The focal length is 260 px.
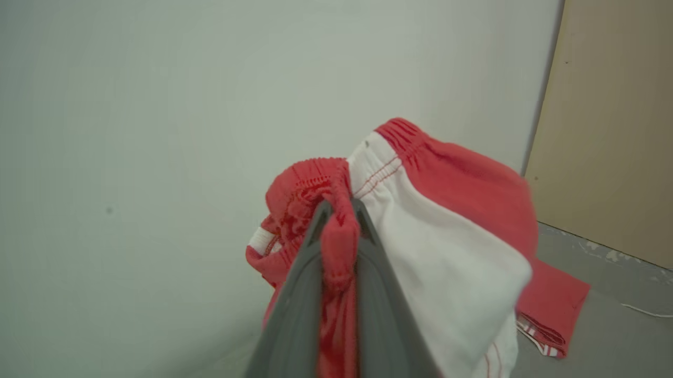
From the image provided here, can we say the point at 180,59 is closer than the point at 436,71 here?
Yes

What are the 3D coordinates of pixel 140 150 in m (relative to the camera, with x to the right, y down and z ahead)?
(-0.287, -0.071, 0.363)

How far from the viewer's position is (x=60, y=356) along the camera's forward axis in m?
0.369

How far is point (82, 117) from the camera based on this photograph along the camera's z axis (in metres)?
0.305

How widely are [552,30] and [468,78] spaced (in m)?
0.410

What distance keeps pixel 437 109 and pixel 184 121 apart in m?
0.565

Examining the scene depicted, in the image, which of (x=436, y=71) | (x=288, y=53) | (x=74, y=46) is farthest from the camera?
(x=436, y=71)

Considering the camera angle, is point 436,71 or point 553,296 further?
point 436,71

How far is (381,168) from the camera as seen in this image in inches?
4.59

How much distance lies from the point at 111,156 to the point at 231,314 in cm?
36.4

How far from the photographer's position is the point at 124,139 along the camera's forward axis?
346mm

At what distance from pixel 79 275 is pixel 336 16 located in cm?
58.3

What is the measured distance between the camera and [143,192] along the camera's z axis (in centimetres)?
38.2

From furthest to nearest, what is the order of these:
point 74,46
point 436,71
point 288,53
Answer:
point 436,71 > point 288,53 > point 74,46

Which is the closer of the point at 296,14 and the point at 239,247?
the point at 296,14

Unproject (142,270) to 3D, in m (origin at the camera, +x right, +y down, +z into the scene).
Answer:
(-0.322, 0.118, 0.409)

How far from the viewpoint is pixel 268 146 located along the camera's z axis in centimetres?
46.9

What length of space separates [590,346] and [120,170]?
0.746m

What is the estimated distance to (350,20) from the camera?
45.4 cm

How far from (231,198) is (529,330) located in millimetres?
545

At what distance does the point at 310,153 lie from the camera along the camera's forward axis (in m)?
0.505

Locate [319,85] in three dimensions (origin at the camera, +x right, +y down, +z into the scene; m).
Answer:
(-0.034, -0.209, 0.467)

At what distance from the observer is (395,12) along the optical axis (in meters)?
0.496
